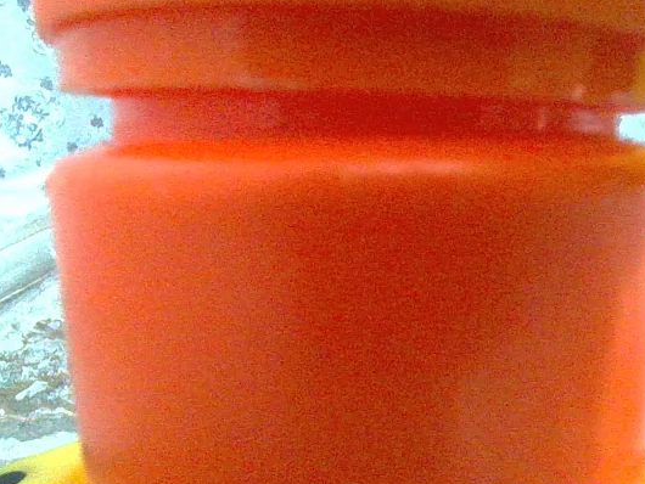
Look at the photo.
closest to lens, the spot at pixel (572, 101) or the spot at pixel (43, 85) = spot at pixel (572, 101)
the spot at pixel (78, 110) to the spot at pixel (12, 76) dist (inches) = 2.3
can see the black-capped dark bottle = 0
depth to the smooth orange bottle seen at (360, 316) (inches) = 1.7
